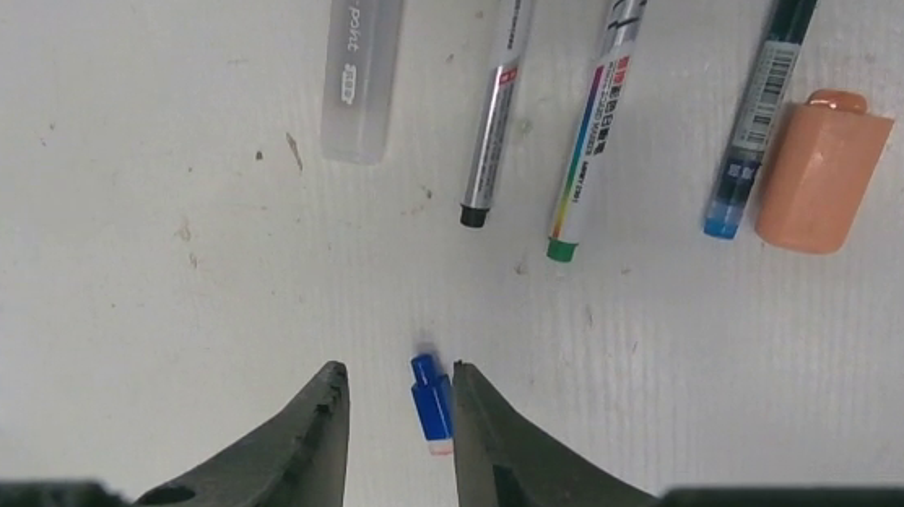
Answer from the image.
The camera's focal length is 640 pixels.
TCP-closest the small blue pen cap at (431, 400) or the orange-capped pen at (365, 44)	The small blue pen cap.
the green pen at (613, 77) lateral position vs fingertips	2.5 in to the right.
the black-tipped pen at (506, 60) offset from the gripper tips along pointing direction	4.1 in.
distance from fingertips to the orange cap at (823, 169)	5.1 in.
